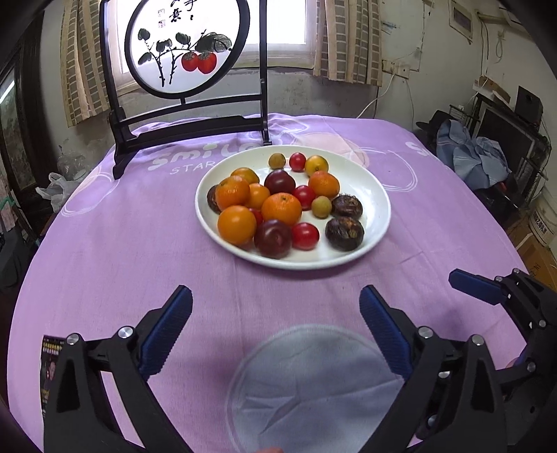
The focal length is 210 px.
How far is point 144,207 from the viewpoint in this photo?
11.38 inches

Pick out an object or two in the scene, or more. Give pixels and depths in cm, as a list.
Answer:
- dark plum (273, 239): 20.0 cm
- cherry tomato (305, 236): 21.8 cm
- tablecloth (104, 244): 23.6 cm
- small yellow-green fruit (321, 206): 25.4 cm
- white plate (378, 195): 27.3 cm

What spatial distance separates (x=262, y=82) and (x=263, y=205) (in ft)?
0.902

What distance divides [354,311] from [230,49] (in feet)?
1.411

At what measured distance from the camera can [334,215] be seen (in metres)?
0.261

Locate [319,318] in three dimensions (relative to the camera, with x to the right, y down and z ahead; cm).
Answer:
(4.1, 8.2, 18.4)

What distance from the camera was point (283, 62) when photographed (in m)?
0.781

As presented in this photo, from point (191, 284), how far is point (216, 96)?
0.988 meters

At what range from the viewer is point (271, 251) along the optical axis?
7.98 inches

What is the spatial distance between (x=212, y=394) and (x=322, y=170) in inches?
12.31

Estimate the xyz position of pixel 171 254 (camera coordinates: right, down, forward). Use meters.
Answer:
(-0.123, 0.030, 0.232)

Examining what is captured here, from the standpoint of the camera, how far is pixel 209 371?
148mm

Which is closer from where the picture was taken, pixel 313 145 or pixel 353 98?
pixel 313 145

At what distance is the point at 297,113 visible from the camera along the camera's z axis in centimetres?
99.0

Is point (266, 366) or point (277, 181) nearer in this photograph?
point (266, 366)

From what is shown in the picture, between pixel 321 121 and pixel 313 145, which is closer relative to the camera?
pixel 313 145

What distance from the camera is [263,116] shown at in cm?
39.0

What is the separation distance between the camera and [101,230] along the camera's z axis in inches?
9.94
